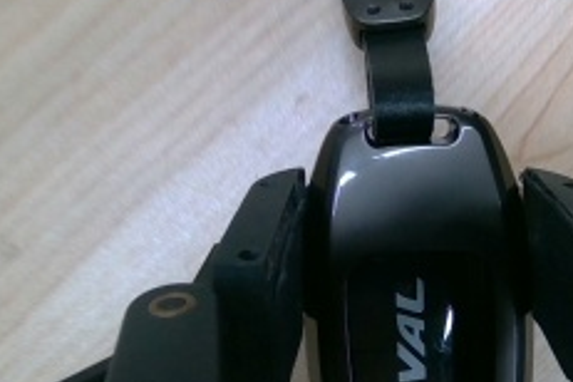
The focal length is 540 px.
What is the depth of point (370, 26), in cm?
9.7
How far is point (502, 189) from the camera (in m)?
0.094
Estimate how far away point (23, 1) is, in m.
0.141
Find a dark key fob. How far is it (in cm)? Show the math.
Pixel: (420, 323)
Edges: (306, 292), (522, 292)
Span in the image = 522 − 306 = 216 px
Actual span ≈ 3.8 cm
Depth = focal length × actual span ÷ span in the image = 540 × 3.8 ÷ 216 = 9.5 cm
